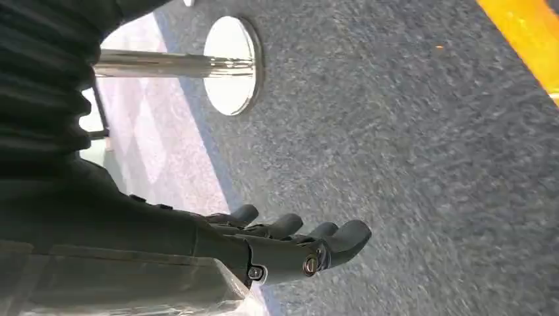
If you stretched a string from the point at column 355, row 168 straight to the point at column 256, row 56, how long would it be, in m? Roughly 0.477 meters.
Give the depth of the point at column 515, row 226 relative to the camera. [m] Its depth is about 0.497 meters.
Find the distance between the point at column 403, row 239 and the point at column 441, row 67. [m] 0.382 meters
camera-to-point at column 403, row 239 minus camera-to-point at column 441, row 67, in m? Estimated 0.123 meters.
